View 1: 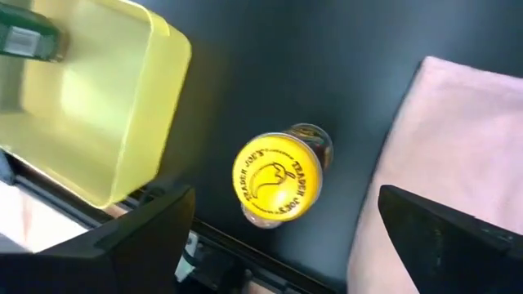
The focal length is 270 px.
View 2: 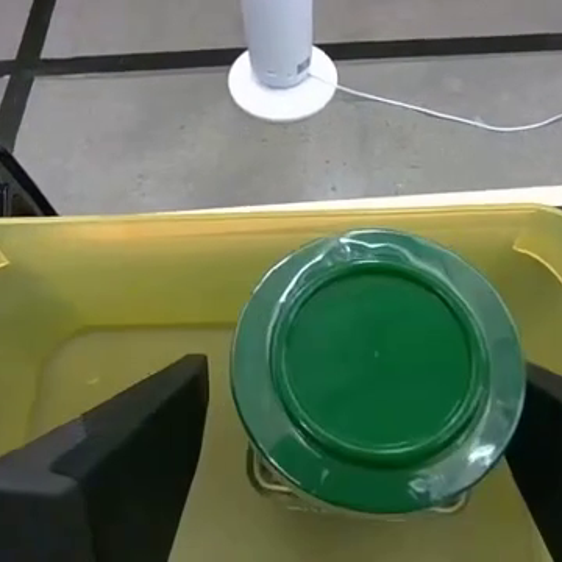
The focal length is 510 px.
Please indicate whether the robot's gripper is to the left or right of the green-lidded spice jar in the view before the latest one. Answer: Right
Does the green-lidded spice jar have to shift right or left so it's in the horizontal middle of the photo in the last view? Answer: Left
